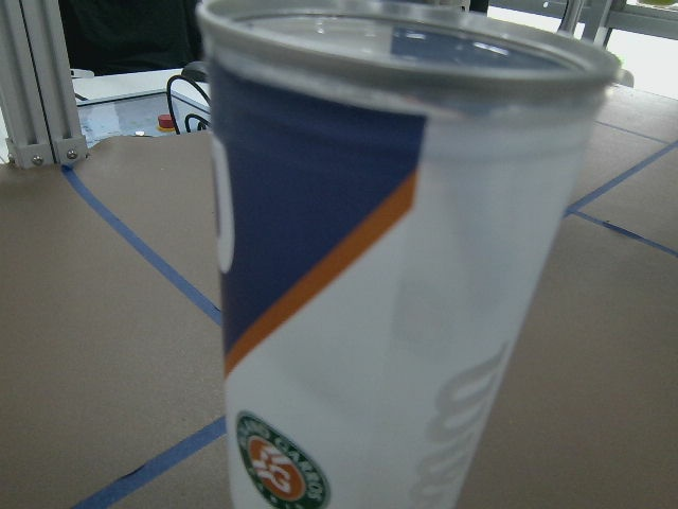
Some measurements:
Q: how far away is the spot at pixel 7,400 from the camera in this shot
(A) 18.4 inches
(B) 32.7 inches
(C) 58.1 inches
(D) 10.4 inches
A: (D)
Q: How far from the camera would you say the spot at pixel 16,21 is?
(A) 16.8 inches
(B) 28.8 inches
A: (A)
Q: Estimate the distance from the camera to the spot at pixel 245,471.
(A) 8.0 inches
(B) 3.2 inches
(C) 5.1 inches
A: (C)
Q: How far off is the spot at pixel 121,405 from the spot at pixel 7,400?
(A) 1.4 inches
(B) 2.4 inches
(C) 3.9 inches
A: (B)
